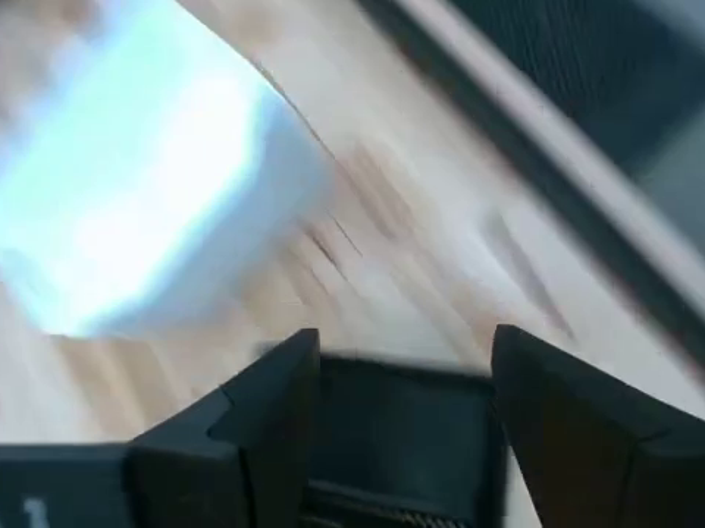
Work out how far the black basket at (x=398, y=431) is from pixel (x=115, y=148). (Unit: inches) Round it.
around 10 in
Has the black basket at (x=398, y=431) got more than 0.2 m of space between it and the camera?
yes
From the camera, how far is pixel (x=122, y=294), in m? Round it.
around 0.28 m
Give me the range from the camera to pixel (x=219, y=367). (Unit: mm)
around 383 mm
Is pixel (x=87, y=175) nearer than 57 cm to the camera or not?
yes
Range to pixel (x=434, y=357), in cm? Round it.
around 33 cm
